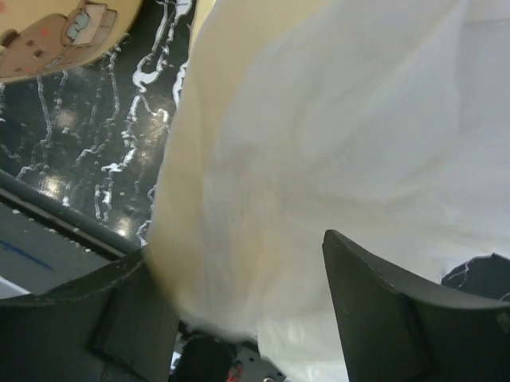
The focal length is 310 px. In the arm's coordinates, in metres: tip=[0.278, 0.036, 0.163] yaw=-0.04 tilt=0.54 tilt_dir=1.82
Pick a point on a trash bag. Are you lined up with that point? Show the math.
Trash bag: at (353, 117)
Where the gripper would land: (280, 167)
Error right in the image: about 0.055 m
Error up in the image: about 0.042 m
Image right, in the arm's axes = (cos(yaw), sin(yaw)) = (cos(-0.04), sin(-0.04)) = (0.999, -0.040)
Image up, in the arm's axes = (-sin(yaw), cos(yaw)) = (0.040, 0.999)
Move = error right * image right + error up * image up = 0.055 * (0.999, -0.040) + 0.042 * (0.040, 0.999) = (0.057, 0.040) m
New position = tip + move = (0.278, 0.036) + (0.057, 0.040) = (0.335, 0.076) m
Distance to move = sqrt(0.057^2 + 0.040^2) = 0.070 m
Lined up (within 0.02 m)? 0.070 >= 0.02, so no
